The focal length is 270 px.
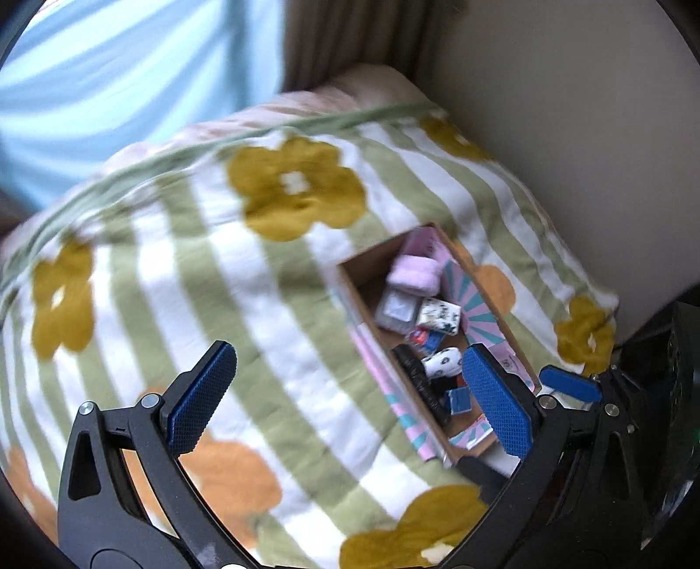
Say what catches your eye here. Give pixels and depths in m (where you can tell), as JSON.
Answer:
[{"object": "white tissue pack", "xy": [440, 316], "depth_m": 0.389}, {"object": "open cardboard box", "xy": [355, 276]}, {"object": "quilt", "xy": [197, 272], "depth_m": 0.371}, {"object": "clear plastic case", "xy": [397, 310]}, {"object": "spotted sock ball", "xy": [443, 364], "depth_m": 0.368}, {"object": "black bag", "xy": [416, 379]}]

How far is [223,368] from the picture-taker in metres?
0.096

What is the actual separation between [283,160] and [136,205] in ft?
1.054

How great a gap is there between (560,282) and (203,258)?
756mm

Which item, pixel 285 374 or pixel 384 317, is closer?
pixel 285 374

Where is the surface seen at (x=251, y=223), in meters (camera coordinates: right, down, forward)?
(-0.170, -0.078, 0.439)

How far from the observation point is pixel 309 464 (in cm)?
30.9

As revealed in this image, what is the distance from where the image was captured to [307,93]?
0.648 m

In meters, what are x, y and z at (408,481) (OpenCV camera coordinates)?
(0.086, 0.309, 0.294)

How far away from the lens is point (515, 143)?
0.681 metres

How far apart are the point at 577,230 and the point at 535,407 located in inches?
34.19

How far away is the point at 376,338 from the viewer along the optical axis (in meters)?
0.321

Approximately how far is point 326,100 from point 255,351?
0.658 meters

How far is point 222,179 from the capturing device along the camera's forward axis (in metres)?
0.468

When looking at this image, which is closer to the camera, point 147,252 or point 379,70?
point 147,252

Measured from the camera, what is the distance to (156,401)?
0.203ft

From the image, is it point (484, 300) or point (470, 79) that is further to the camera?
point (470, 79)

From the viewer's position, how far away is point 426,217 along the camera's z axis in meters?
0.477
